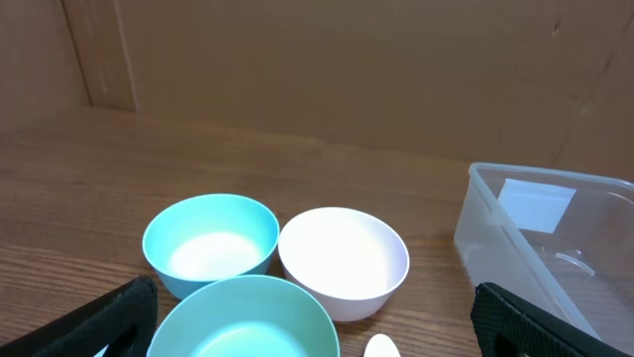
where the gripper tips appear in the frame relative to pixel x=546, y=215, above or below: Below
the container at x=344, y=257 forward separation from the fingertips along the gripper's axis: 20.0 centimeters
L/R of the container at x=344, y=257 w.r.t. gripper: Right
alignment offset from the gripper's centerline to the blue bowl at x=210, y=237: Left 11.6 centimeters, down 13.7 centimeters
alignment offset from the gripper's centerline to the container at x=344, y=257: Right 2.8 centimeters, down 15.2 centimeters
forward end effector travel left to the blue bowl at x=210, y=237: 21.4 centimeters
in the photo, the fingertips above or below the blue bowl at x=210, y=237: Below
